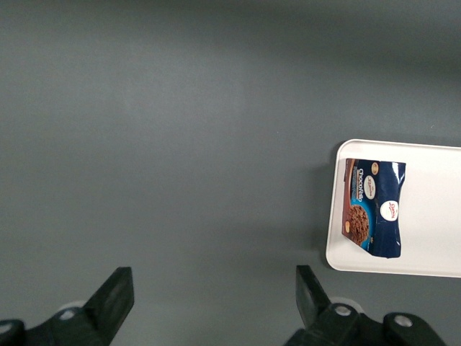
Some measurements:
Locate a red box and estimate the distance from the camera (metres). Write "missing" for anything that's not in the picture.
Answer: missing
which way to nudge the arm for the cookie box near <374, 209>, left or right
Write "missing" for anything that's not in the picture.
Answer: Going by the photo, right.
